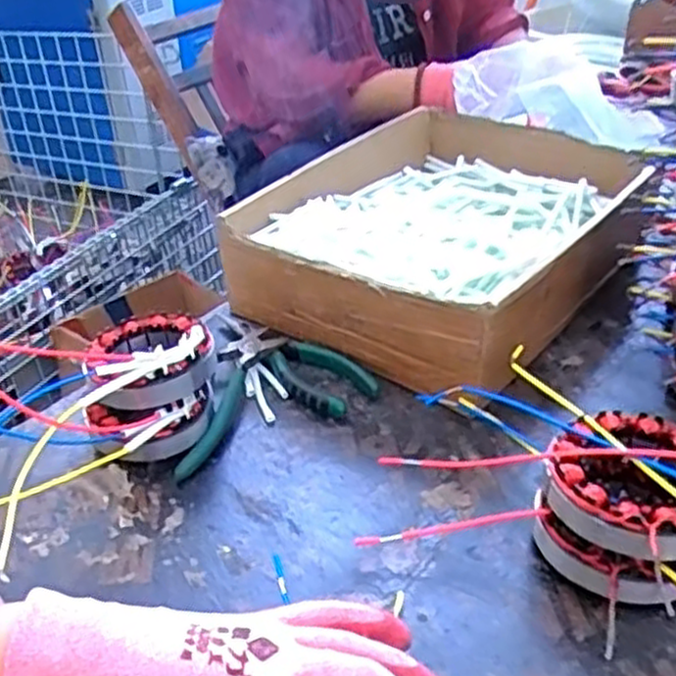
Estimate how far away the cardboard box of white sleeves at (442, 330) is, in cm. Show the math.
Endpoints: (219, 216), (603, 284)
Physical size ≈ 33.6 cm
Size in pixels = √((603 - 219)² + (284 - 216)²) = 390 px
Focal length ≈ 780 px
Distance from the camera = focal length · physical size / size in pixels = 780 · 33.6 / 390 = 67.2 cm
